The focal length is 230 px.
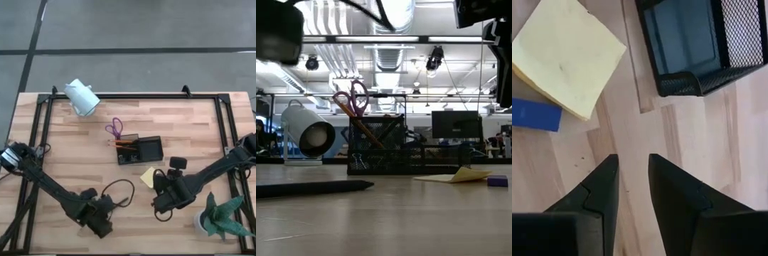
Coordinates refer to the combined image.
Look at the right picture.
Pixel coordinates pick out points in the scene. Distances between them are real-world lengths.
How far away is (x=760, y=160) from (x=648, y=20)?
263mm

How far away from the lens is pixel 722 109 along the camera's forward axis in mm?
292

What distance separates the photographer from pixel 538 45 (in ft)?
0.528

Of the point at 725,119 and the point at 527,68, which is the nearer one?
the point at 527,68

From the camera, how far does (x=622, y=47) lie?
0.661 ft

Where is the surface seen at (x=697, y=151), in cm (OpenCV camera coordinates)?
(6.5, 2.7, 27.6)

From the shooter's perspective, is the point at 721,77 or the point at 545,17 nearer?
the point at 545,17

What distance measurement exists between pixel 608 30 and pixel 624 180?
5.38 inches

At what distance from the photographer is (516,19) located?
0.503 feet

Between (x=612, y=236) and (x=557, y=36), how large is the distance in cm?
14.9

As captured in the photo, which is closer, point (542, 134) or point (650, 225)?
point (542, 134)

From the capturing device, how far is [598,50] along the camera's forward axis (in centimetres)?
18.9

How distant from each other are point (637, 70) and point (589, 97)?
0.184ft

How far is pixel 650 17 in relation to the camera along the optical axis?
0.212 metres

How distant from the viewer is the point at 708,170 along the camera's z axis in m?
0.292

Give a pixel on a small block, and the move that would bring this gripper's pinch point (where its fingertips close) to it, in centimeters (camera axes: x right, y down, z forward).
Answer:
(523, 113), offset (-8.1, -2.8, 4.7)

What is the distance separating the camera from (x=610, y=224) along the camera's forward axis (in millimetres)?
72

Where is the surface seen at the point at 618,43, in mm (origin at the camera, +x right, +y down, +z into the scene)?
(-19, -74, 200)
